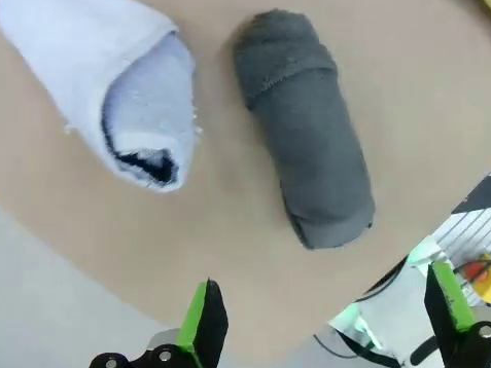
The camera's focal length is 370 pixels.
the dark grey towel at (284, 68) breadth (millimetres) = 67
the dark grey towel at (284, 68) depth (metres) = 0.258
